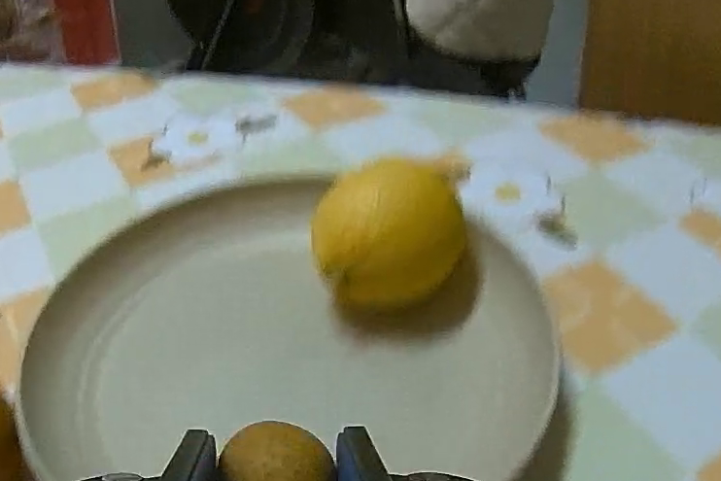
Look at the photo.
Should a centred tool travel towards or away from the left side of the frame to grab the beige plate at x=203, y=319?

Towards.

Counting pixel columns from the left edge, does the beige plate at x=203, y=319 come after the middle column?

No.

